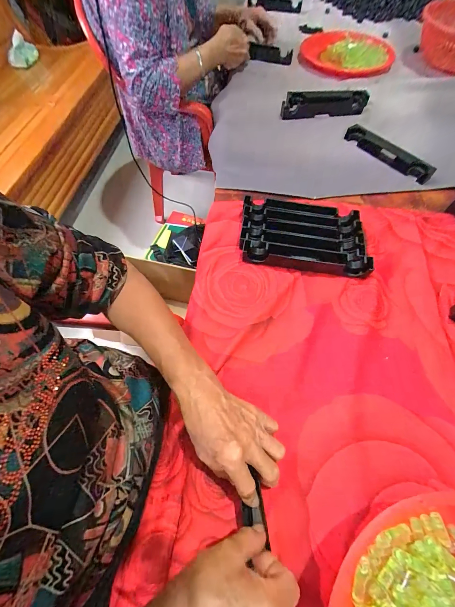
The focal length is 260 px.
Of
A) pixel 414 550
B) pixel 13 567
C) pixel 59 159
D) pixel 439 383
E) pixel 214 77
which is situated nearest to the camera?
pixel 13 567

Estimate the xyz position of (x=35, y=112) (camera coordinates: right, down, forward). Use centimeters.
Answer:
(-106.3, -105.9, 143.9)

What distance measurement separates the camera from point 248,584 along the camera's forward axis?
0.196 m

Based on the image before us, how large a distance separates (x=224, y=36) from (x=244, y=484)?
35.99 inches

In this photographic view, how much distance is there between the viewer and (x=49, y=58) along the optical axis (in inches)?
70.96

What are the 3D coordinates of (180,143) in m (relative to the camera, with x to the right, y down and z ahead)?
(-0.154, -0.522, 0.845)

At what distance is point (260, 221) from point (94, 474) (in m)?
0.396

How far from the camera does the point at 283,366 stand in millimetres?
344

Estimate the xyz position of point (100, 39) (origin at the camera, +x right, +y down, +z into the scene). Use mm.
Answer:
(-319, -661, 650)

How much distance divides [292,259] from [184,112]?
0.620 metres

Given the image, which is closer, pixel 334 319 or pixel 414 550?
pixel 414 550

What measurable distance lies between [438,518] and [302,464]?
0.420ft

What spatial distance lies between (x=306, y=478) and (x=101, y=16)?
3.230 feet

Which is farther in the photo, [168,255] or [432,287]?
[168,255]

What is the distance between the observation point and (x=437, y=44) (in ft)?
2.221

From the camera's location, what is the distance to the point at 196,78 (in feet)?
2.452

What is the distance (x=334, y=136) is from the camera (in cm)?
58.2

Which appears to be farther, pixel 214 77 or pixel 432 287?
pixel 214 77

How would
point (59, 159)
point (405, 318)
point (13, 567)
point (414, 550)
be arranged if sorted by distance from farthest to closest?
point (59, 159) > point (405, 318) > point (414, 550) > point (13, 567)

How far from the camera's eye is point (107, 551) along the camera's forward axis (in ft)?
0.868

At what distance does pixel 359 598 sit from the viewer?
0.773 ft

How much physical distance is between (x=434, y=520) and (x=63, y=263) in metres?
0.428

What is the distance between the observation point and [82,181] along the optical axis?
1569 millimetres
